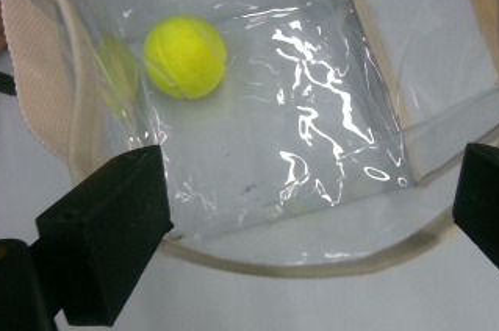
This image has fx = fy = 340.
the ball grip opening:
68 mm
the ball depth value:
277 mm
